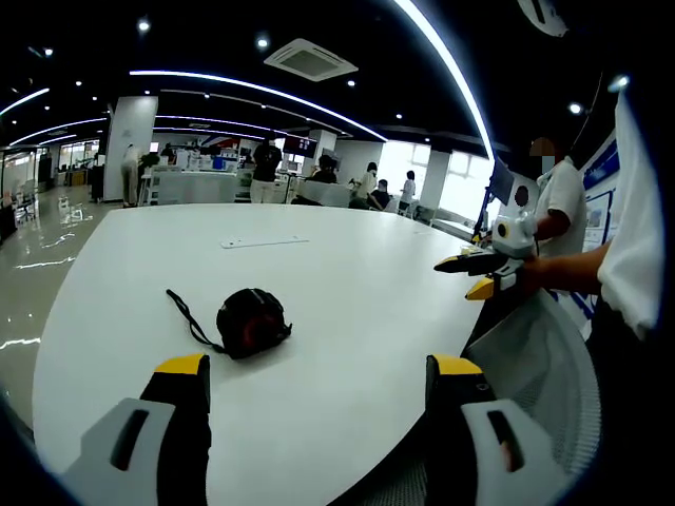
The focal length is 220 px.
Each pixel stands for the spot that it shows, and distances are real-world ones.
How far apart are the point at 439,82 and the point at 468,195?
3057 millimetres

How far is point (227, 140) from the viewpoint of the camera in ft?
19.079

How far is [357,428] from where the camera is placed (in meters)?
0.192

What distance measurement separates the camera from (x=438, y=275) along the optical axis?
2.325 feet

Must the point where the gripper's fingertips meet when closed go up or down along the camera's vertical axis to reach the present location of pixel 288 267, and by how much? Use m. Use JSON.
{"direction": "up", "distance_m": 0.033}

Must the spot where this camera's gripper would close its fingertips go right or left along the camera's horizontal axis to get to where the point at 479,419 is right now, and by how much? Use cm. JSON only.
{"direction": "right", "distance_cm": 5.0}

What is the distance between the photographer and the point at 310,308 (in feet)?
1.312

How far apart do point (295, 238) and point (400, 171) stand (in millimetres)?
6293

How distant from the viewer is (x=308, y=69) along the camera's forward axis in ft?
7.886

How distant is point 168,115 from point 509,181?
7.475m

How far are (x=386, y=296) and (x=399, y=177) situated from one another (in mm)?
6418

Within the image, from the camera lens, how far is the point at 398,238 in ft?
3.558

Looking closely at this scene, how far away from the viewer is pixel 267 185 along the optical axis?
3.009 metres

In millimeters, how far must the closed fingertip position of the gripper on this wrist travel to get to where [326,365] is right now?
187

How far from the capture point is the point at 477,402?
0.194 feet

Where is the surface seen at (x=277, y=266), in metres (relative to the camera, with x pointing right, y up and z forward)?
(-0.123, -0.022, 0.535)

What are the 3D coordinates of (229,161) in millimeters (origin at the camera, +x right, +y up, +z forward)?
(-2531, 2444, 4943)

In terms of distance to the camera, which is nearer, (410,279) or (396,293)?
(396,293)

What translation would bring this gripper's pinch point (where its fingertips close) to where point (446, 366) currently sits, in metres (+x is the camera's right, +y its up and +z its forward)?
(0.055, 0.005, -0.027)

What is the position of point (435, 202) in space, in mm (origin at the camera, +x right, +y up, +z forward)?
(2832, 1432, 5287)

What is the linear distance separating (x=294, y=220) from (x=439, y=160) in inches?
229.92

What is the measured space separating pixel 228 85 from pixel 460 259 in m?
5.621

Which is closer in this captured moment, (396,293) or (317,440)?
(317,440)

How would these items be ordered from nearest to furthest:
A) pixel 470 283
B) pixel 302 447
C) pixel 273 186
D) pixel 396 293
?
pixel 302 447 < pixel 396 293 < pixel 470 283 < pixel 273 186

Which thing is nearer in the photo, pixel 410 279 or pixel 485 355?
pixel 485 355

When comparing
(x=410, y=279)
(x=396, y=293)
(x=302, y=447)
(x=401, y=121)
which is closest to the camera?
(x=302, y=447)

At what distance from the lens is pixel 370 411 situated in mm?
216
